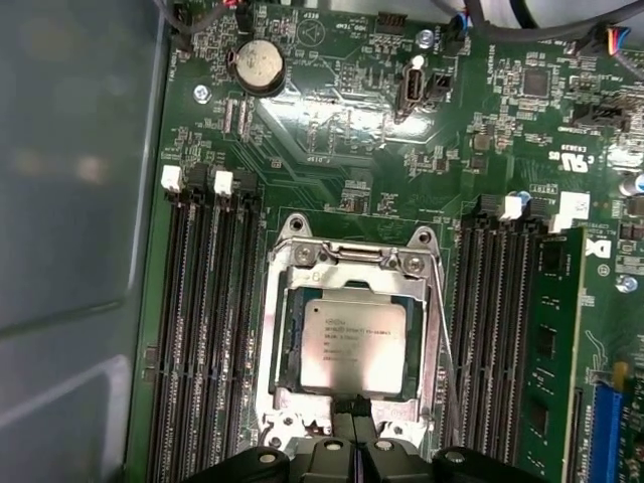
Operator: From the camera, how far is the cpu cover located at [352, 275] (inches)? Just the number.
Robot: 6.5
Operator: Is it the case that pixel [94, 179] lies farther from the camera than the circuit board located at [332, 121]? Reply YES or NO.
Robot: NO
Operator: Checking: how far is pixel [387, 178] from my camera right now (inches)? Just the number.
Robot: 6.8
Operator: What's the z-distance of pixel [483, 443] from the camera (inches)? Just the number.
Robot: 6.7
